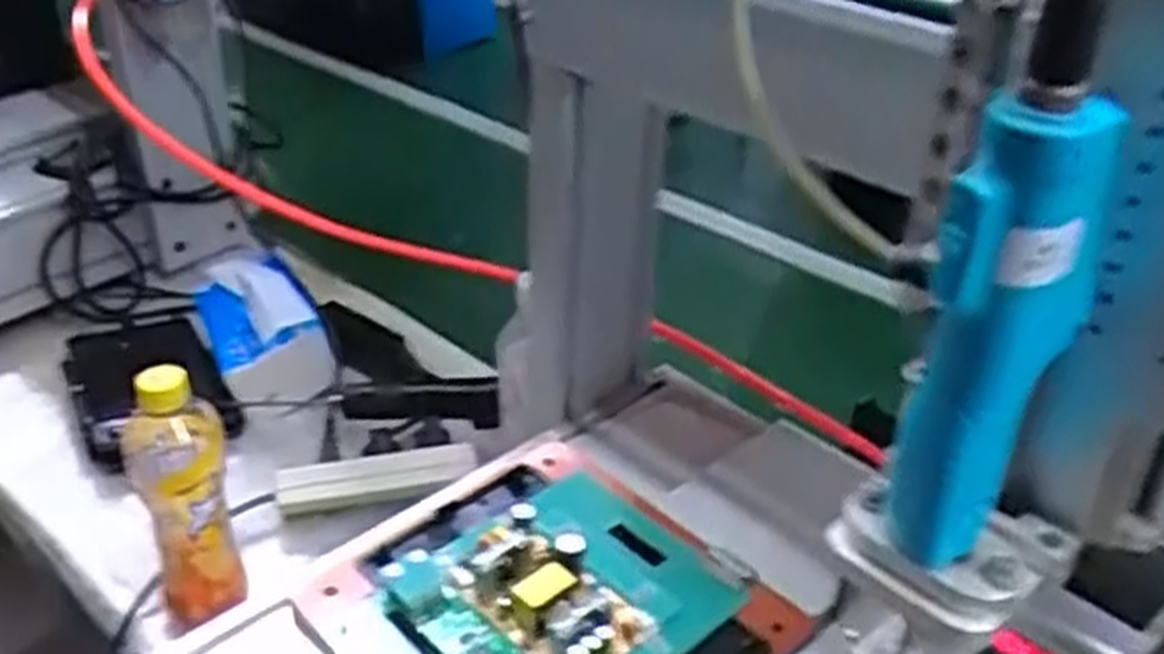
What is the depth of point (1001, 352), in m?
0.33
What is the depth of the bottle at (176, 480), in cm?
79.9
